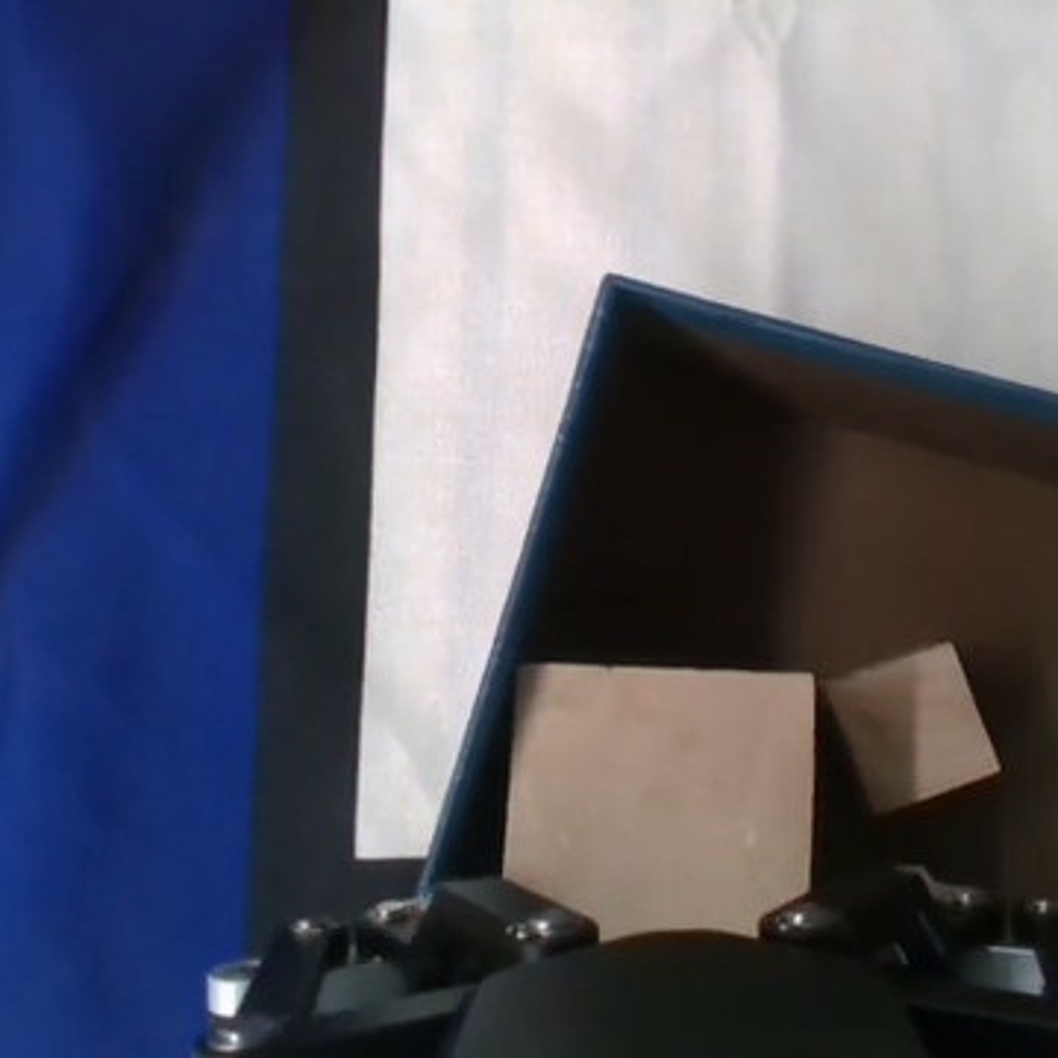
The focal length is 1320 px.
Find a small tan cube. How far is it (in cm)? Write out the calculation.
Position in the image: (906, 709)
Endpoints: (886, 663), (937, 795)
Apparent size = √((937 - 886)² + (795 - 663)²) = 142 px
True size ≈ 3.0 cm
Distance = focal length · true size / apparent size = 1320 · 3.0 / 142 = 27.9 cm
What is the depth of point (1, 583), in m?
0.331
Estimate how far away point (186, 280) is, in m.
0.339
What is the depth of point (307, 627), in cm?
32.9
